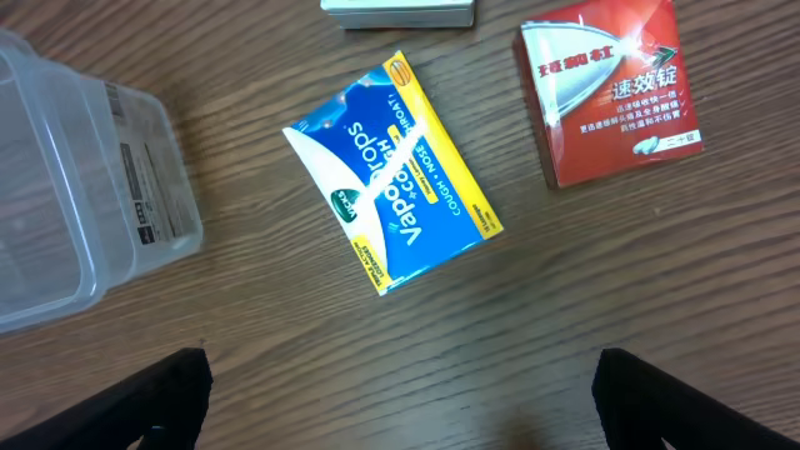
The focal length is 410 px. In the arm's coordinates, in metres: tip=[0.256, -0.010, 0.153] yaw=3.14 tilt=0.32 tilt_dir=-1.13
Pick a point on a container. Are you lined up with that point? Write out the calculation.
Container: pixel (101, 218)
Spot straight below the gripper: (431, 252)
Offset right in the picture: about -0.154 m
Offset up in the picture: about 0.023 m
Picture right, in the arm's axes = (cos(yaw), sin(yaw)) = (cos(3.14), sin(3.14)) = (-1.000, 0.002)
Picture up, in the arm's axes = (-sin(yaw), cos(yaw)) = (-0.002, -1.000)
Move = offset right * picture right + offset up * picture up = -0.154 * (-1.000, 0.002) + 0.023 * (-0.002, -1.000) = (0.154, -0.023) m
Target = tip + move = (0.256, -0.010) + (0.154, -0.023) = (0.410, -0.033) m
Distance to move = sqrt(0.154^2 + (-0.023)^2) = 0.156 m
Lined up (within 0.02 m)? 0.156 >= 0.02, so no
